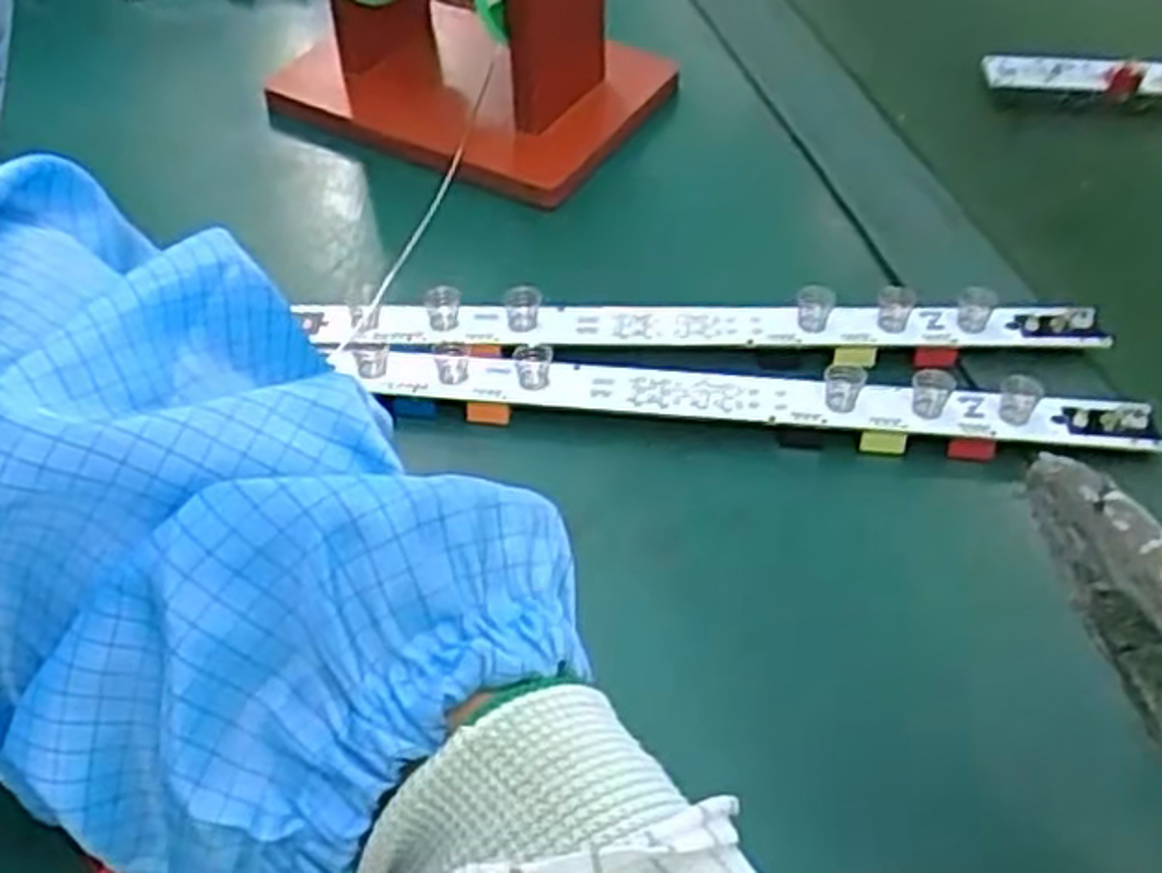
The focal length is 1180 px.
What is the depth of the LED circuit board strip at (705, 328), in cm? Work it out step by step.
Edges: (302, 328), (1098, 328)
True span ≈ 25.1 cm
Span in the image = 1098 - 302 = 796 px
Distance from the camera = focal length · true span / span in the image = 1180 · 25.1 / 796 = 37.2 cm
